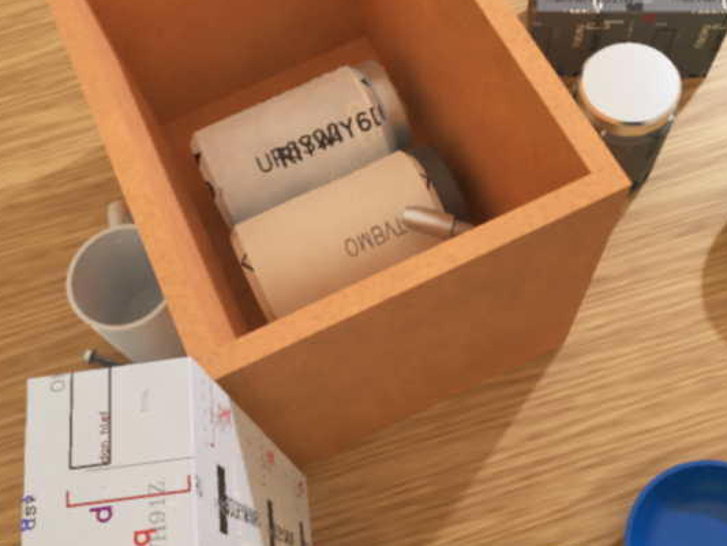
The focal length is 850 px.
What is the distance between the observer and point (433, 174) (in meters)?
0.533

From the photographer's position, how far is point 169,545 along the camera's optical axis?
27.3cm

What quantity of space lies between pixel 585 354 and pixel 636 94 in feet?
0.551

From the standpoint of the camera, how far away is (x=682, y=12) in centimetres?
56.8

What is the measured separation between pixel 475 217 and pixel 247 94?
0.206 meters

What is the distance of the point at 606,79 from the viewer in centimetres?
52.2

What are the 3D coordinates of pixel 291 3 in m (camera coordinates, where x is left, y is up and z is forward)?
(0.051, 0.191, 0.603)

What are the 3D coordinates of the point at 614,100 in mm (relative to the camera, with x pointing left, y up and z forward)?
(-152, 104, 516)

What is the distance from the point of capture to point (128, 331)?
0.500 meters

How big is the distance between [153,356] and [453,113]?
24.6 cm

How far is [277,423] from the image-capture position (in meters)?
0.438

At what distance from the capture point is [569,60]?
62.4 centimetres

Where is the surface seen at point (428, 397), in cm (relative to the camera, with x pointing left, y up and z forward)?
(-4.1, -7.8, 53.3)

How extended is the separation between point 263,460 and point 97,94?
193 millimetres

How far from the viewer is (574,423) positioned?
54.4cm

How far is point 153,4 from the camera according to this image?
549 mm

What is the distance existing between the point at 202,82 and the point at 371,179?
18.0 cm
